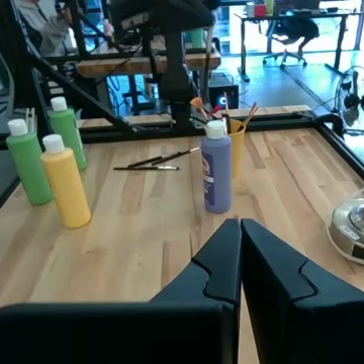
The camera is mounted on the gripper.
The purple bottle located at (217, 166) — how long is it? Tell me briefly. In real life, the purple bottle located at (217, 166) is about 17.0 cm long.
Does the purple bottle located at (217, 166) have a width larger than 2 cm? Yes
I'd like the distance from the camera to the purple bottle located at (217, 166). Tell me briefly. Measured from the camera, the purple bottle located at (217, 166) is 54.6 cm away.
